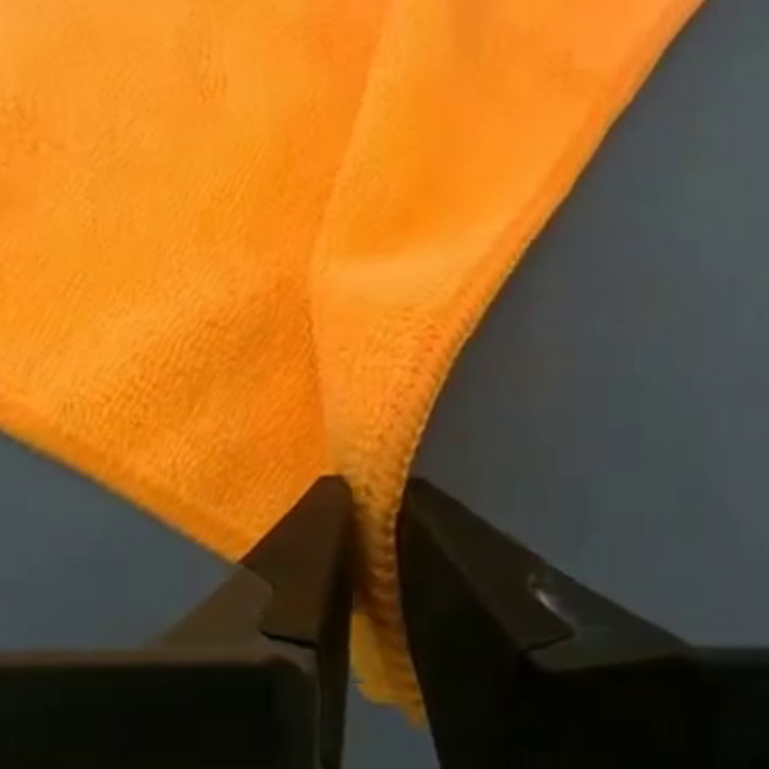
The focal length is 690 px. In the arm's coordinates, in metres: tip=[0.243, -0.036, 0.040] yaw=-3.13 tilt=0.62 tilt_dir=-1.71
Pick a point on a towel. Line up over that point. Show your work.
Towel: at (152, 255)
Going straight down, the gripper lands at: (335, 528)
Offset right in the picture ≈ -0.039 m
Offset up in the picture ≈ 0.052 m
Picture right, in the arm's axes = (cos(yaw), sin(yaw)) = (cos(-3.13), sin(-3.13)) = (-1.000, -0.012)
Picture up, in the arm's axes = (-sin(yaw), cos(yaw)) = (0.012, -1.000)
Move = offset right * picture right + offset up * picture up = -0.039 * (-1.000, -0.012) + 0.052 * (0.012, -1.000) = (0.040, -0.052) m
Target = tip + move = (0.243, -0.036) + (0.040, -0.052) = (0.283, -0.088) m
Length of the move = sqrt(0.040^2 + (-0.052)^2) = 0.066 m
Lined up before the move (within 0.02 m)? 0.066 >= 0.02, so no
